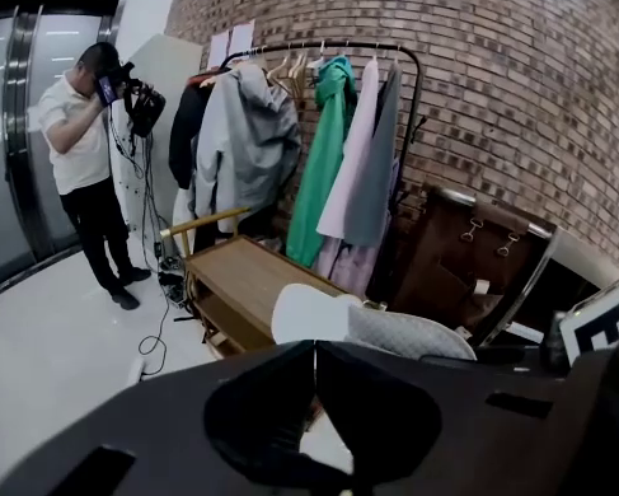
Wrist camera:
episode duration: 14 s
Input: I'd like to know the distance between the surface at (170, 167) and the surface at (216, 134). Report lengths in cm.
Output: About 39.0 centimeters.
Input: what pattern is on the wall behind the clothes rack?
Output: It has a brick pattern in brown and tan tones with lighter joints.
Input: Which of these is closer to the viewer: the surface at (462, 254) or the surface at (216, 134)?
Output: The closer one is the surface at (462, 254).
Input: Distance of the wooden table at (242, 291) from the lens? Report lengths in cm.
Output: I'd estimate 56.8 centimeters.
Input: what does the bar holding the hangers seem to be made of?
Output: dark painted metal, by the look of it
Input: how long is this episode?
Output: The episode is 14 s long.
Input: So how far is the surface at (192, 336) from the wooden table at (242, 291)? Report lengths in cm.
Output: Just about 82.0 centimeters.
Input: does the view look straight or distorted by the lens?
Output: It's distorted, with a wide fisheye look that bends straight lines.
